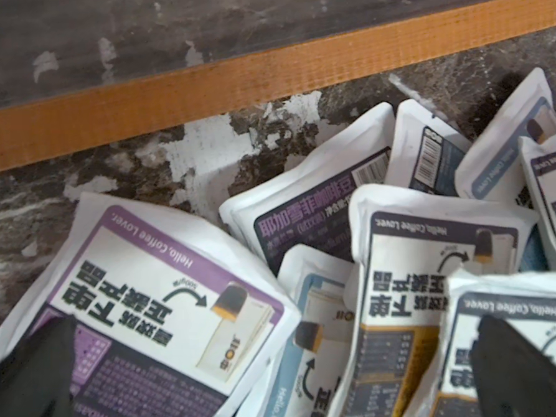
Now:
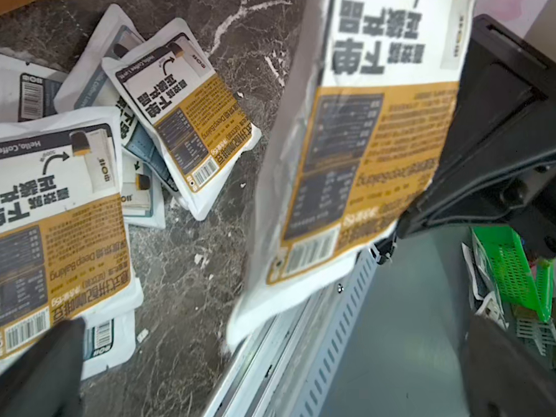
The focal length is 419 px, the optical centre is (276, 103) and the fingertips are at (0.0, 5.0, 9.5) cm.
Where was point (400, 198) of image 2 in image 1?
out of view
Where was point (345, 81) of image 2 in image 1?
out of view
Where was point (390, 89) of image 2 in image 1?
out of view
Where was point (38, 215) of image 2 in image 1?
[418, 320]
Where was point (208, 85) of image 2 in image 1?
out of view
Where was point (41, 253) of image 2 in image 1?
[405, 365]
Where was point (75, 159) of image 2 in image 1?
[473, 264]
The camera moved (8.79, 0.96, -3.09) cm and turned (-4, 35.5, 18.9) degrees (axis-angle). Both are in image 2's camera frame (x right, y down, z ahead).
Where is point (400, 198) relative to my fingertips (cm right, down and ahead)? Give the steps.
Same point in image 1: out of view, so can't triangulate
Depth by eye ≈ 13.5 cm
Right of the camera ≈ 4.0 cm
Down from the camera ≈ 2.9 cm
From the fingertips = (right, down, depth) − fingertips = (4.0, 2.9, 13.5) − (0.0, 5.0, 9.5) = (4.0, -2.1, 4.0) cm
Would closing now pinch that exact spot? no
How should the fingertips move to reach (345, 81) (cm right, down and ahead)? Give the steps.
Same point in image 1: out of view, so can't triangulate
Depth by eye ≈ 9.6 cm
Right of the camera = (x − centre x) × depth ÷ focal length = (345 − 276) × 9.6 ÷ 419 = 1.6 cm
Down from the camera = (y − centre y) × depth ÷ focal length = (81 − 103) × 9.6 ÷ 419 = -0.5 cm
From the fingertips = (right, down, depth) − fingertips = (1.6, -0.5, 9.6) − (0.0, 5.0, 9.5) = (1.6, -5.5, 0.1) cm
Would closing now pinch that exact spot? no
